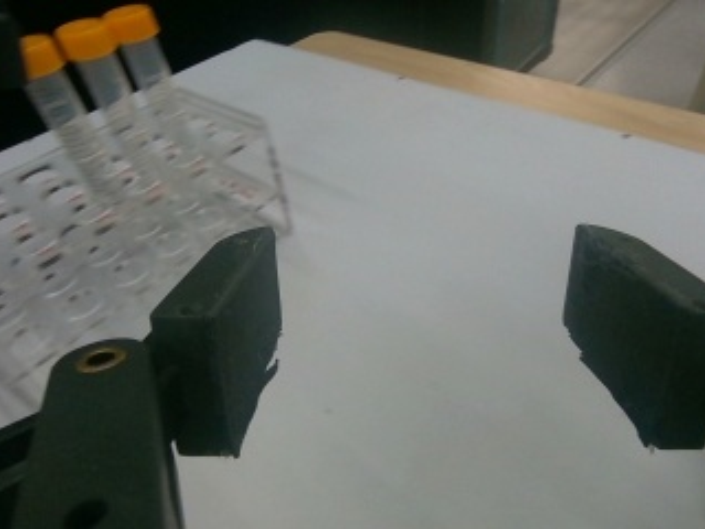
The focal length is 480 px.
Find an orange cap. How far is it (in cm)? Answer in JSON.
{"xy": [82, 36], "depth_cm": 20.7}
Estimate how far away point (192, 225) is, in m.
0.249
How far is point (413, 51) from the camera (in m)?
0.523
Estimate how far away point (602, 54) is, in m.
2.070
